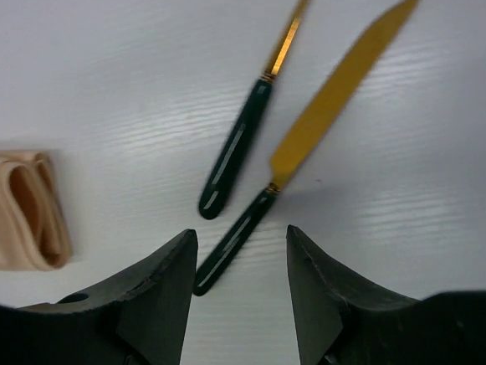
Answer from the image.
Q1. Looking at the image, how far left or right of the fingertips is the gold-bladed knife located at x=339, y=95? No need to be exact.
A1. 0.05 m right.

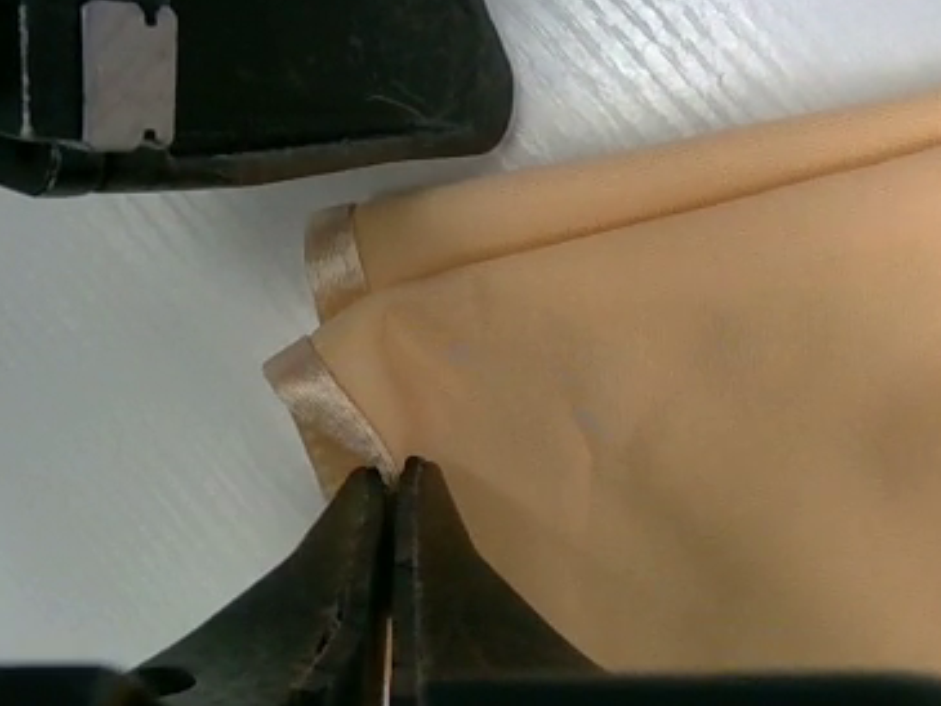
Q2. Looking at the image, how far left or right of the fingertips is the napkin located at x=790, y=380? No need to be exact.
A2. 0.06 m right.

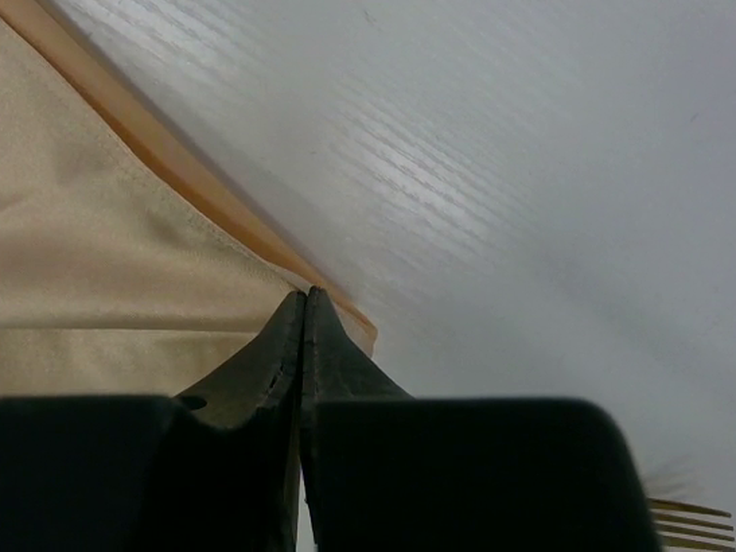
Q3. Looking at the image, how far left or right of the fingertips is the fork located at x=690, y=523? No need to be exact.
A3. 0.16 m right.

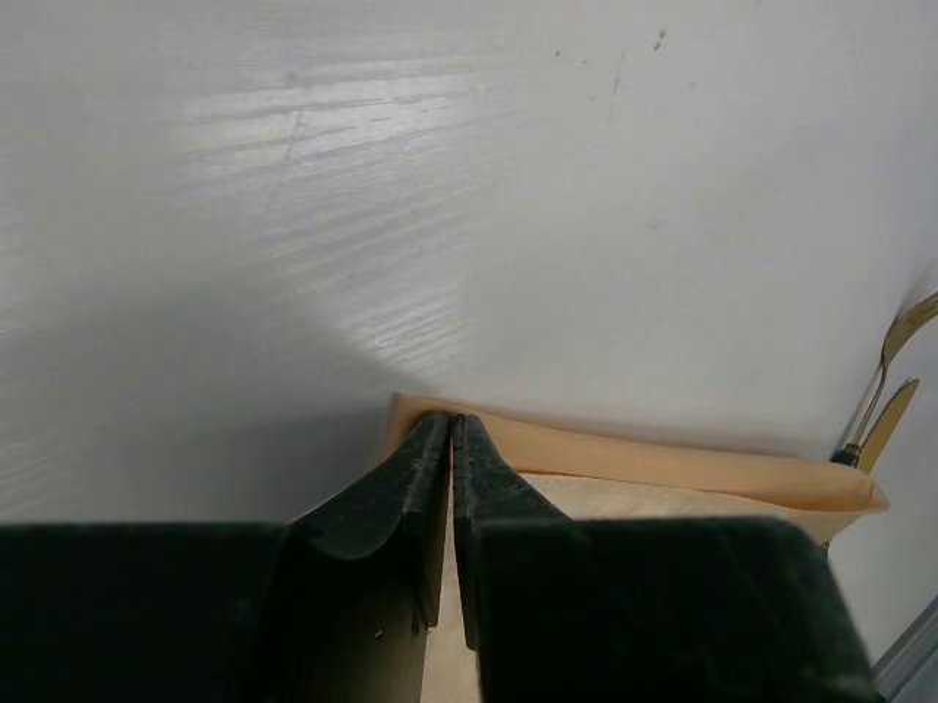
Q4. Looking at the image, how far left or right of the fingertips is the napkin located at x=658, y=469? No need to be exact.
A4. 0.07 m right.

